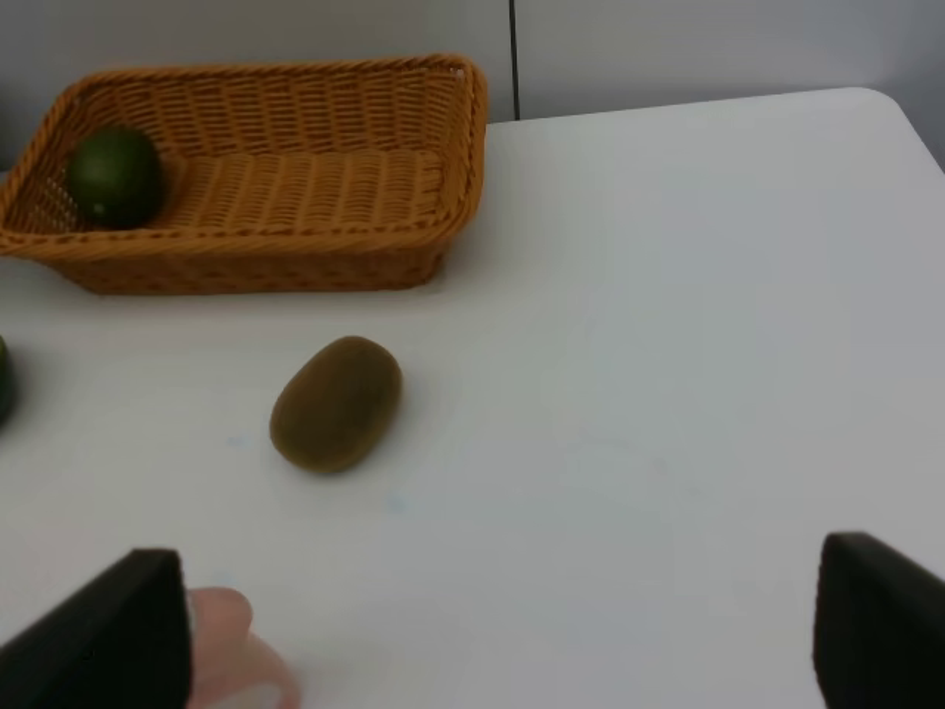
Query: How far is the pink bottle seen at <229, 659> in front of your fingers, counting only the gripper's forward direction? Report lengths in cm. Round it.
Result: 17 cm
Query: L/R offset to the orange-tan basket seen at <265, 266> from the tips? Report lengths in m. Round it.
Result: Left by 0.12 m
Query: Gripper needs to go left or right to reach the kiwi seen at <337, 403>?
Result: Left
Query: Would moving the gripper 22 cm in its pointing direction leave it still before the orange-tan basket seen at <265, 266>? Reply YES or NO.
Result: YES
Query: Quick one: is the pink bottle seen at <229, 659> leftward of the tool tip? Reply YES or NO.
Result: YES
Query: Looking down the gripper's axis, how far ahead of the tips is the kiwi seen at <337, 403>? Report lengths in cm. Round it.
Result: 31 cm
